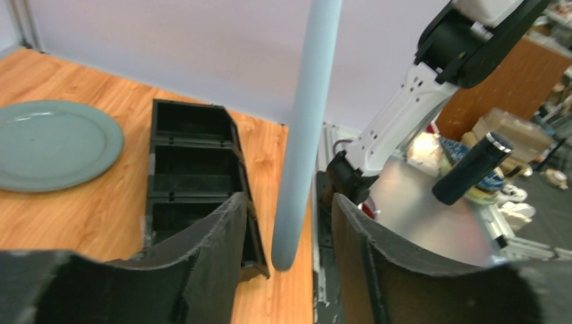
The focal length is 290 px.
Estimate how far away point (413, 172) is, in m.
0.835
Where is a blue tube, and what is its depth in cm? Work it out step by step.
Pixel: (320, 37)
Edge pixels: (289, 131), (319, 137)
Span in pixels = √((319 − 289)² + (137 − 131)²) = 31 px
True span ≈ 1.0 cm
Distance from the camera = focal length × true span / span in pixels = 290 × 1.0 / 31 = 9.4 cm
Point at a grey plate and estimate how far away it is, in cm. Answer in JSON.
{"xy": [60, 135], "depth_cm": 52.4}
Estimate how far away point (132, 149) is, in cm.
56.8
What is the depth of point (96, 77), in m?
0.673
